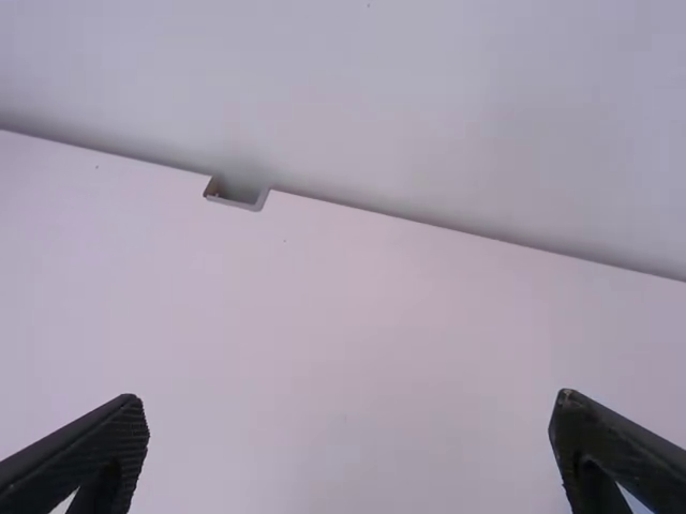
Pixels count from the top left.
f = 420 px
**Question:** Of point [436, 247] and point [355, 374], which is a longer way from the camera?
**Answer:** point [436, 247]

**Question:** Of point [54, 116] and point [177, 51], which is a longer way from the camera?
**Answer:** point [54, 116]

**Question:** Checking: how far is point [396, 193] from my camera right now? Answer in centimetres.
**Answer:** 44.3 centimetres

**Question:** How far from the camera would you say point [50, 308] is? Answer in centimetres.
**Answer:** 36.8 centimetres

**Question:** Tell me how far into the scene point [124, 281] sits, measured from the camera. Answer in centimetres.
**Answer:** 38.6 centimetres

